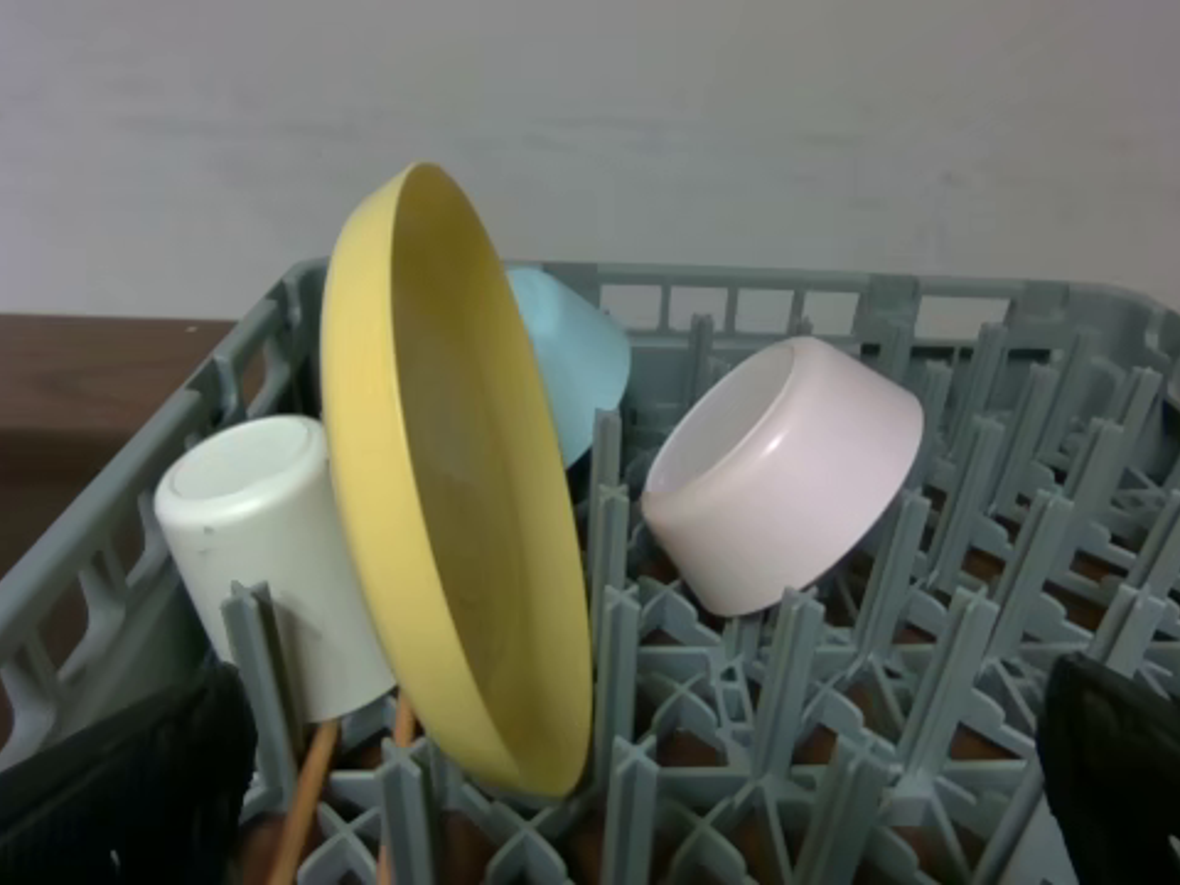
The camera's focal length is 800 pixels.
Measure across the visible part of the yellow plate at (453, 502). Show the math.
True size ~ 14.6 cm
Edge pixels: (386, 184), (514, 788)
Apparent size = sqrt((514 - 386)**2 + (788 - 184)**2) = 617 px
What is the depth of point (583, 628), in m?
0.303
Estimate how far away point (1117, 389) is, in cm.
42.8
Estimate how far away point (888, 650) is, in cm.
31.3
